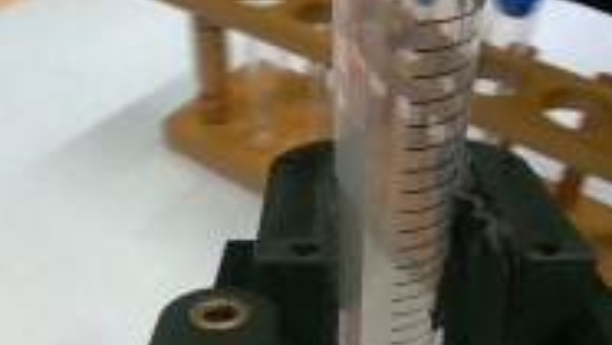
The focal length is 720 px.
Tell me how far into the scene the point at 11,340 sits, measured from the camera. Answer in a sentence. The range from the camera to the point at 11,340 is 24.9cm.
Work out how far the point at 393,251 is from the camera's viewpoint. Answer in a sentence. The camera sees the point at 393,251 at a depth of 8.6cm.
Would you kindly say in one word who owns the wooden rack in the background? Unknown
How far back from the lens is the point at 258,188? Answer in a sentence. The scene depth at the point at 258,188 is 29.9cm.
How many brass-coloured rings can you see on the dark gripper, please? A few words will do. Just one ring
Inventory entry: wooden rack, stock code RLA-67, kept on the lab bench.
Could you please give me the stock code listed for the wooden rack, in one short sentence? The stock code listed for the wooden rack is RLA-67.
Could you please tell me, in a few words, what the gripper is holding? A clear tube with graduation lines
